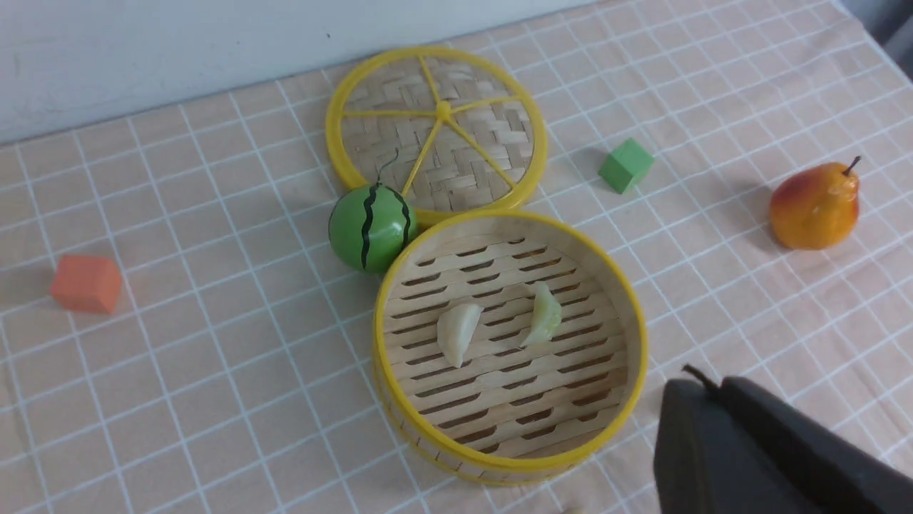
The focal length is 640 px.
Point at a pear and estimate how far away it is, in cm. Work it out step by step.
Pixel: (815, 207)
Edges: (814, 166), (814, 250)
Size in pixels = 250 - 166 = 84 px
Physical size ≈ 8.0 cm
Distance = focal length · physical size / size in pixels = 640 · 8.0 / 84 = 61.0 cm
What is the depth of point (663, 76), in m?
0.75
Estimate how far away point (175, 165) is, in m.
0.61
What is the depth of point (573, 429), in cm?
49.7
